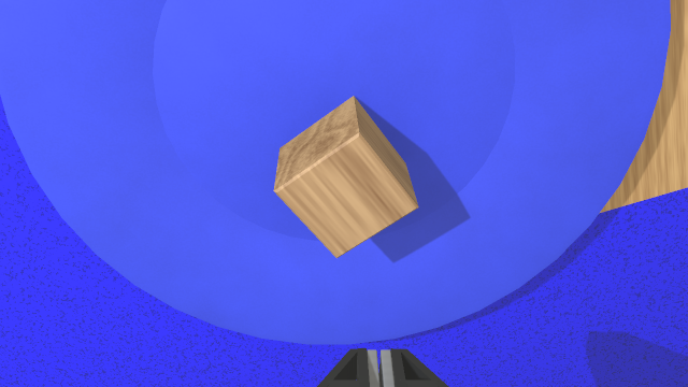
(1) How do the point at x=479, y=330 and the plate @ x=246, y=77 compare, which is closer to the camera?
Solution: the plate @ x=246, y=77
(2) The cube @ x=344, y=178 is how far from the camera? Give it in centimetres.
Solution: 19.8 centimetres
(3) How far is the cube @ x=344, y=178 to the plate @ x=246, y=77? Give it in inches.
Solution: 2.3 inches
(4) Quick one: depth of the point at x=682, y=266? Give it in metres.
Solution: 0.278 metres
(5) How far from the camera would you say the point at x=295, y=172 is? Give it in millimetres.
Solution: 201 millimetres
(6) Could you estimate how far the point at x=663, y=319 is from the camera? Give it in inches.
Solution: 11.7 inches
